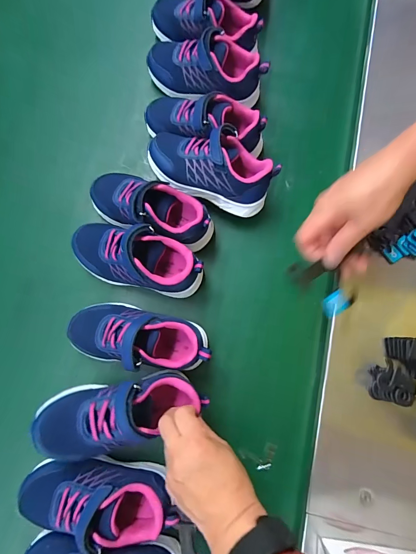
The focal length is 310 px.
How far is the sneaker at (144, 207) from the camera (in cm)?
40.9
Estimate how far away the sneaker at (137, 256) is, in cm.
39.8
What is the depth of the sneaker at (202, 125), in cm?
43.7
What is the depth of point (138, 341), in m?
0.345
